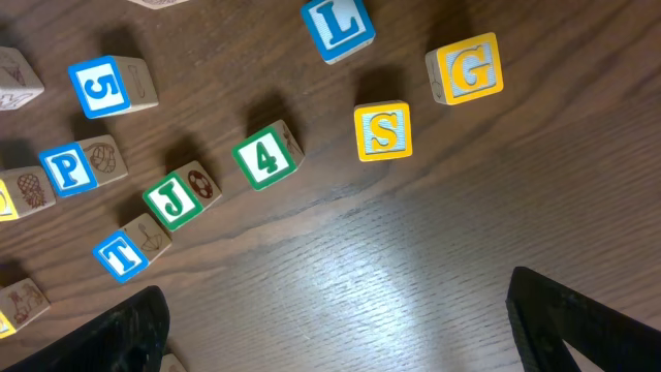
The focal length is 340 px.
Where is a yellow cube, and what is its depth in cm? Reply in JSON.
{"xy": [465, 70], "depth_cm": 17.3}
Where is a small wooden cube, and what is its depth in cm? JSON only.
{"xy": [22, 87], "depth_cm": 20.9}
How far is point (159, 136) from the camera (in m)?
0.23
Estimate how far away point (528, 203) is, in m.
0.22
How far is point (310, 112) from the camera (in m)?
0.21
